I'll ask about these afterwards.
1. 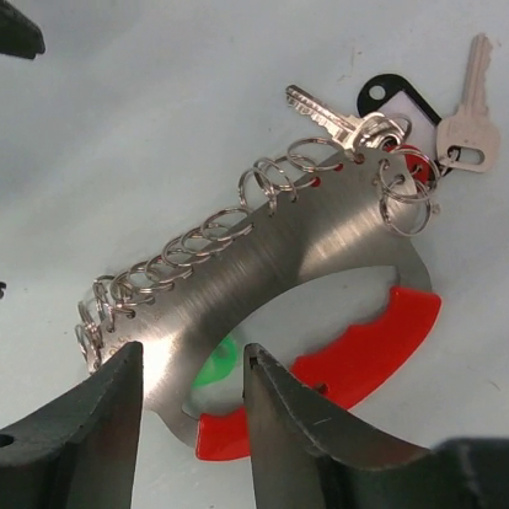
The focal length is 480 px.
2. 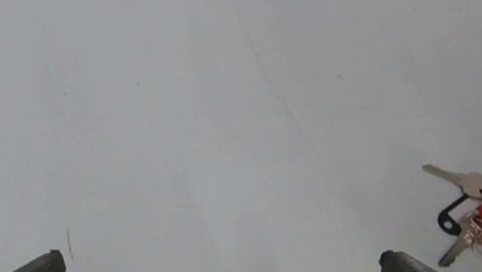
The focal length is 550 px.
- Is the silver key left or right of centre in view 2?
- Right.
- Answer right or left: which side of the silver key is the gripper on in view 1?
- Left.
